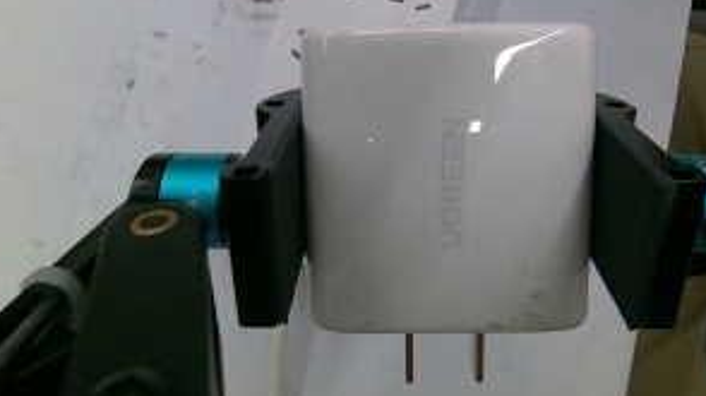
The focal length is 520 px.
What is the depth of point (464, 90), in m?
0.09
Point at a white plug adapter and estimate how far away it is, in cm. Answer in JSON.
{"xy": [447, 109], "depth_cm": 8.7}
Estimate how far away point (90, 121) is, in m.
0.28
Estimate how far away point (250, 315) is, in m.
0.08
